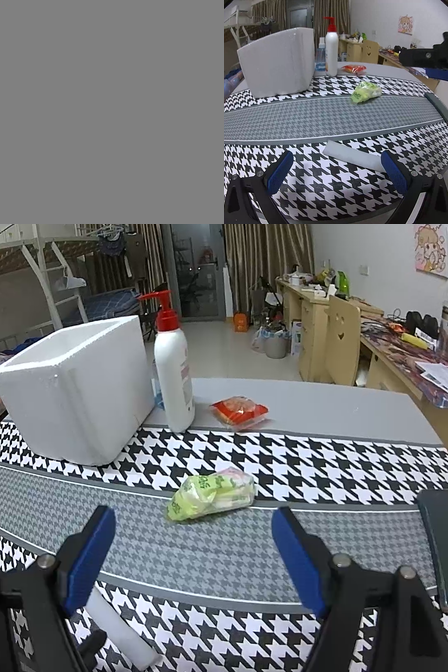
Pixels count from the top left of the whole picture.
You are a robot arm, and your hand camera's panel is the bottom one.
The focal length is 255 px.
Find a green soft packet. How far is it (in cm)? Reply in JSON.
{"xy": [213, 493], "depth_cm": 24.6}
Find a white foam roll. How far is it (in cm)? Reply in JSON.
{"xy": [120, 634], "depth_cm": 16.3}
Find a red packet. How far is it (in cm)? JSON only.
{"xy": [240, 413], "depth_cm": 35.6}
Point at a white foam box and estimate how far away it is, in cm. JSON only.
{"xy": [76, 388], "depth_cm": 25.0}
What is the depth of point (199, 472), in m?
0.31
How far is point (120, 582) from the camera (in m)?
0.21
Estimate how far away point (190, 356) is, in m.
2.55
